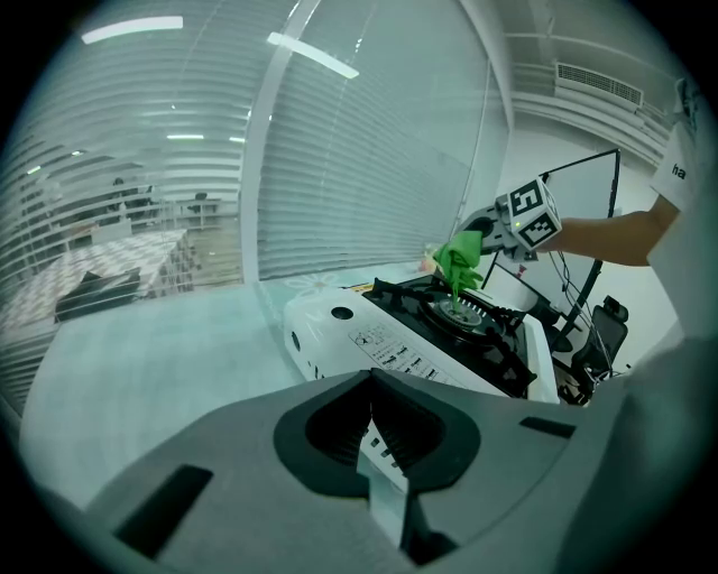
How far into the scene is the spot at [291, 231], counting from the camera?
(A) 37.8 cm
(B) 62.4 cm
A
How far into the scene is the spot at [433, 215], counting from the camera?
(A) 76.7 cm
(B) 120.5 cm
A
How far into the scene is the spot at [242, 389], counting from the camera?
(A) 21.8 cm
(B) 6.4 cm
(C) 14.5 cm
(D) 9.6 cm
C
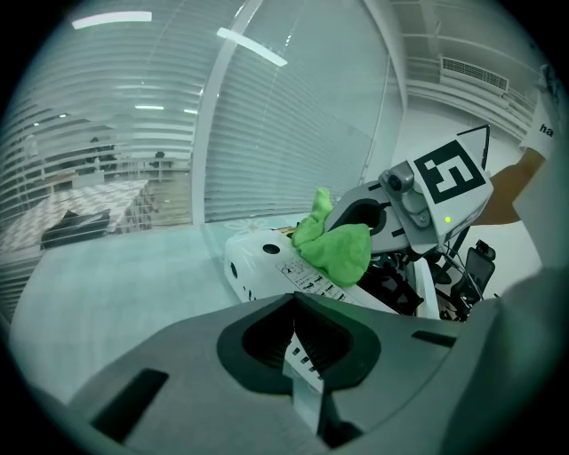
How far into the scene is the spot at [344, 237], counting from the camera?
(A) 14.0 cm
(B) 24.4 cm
A
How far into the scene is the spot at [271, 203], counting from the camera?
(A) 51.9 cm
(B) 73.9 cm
A
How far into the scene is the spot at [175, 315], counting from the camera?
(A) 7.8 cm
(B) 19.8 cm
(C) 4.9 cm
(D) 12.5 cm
D
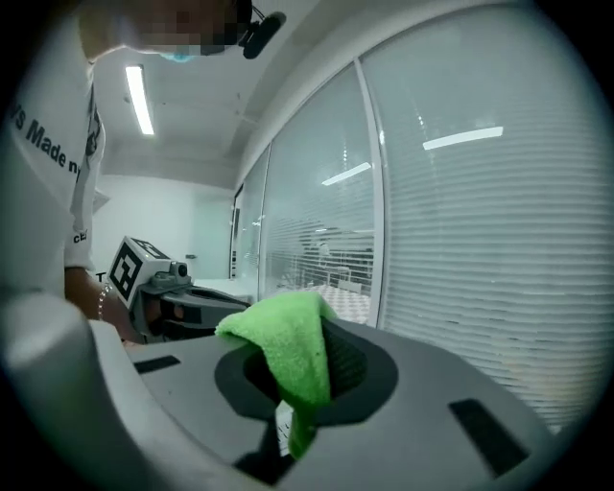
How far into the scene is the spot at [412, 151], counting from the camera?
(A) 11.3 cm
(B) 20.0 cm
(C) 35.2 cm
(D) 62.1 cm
C
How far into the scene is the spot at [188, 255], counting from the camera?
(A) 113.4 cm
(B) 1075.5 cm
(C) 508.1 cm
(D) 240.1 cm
D
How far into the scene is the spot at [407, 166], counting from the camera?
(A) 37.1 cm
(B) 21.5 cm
A
